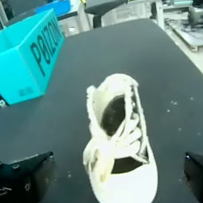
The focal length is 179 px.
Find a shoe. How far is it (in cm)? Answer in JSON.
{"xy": [117, 149], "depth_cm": 21.2}
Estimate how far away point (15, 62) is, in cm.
38.3
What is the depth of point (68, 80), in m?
0.490
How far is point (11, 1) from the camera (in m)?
1.416
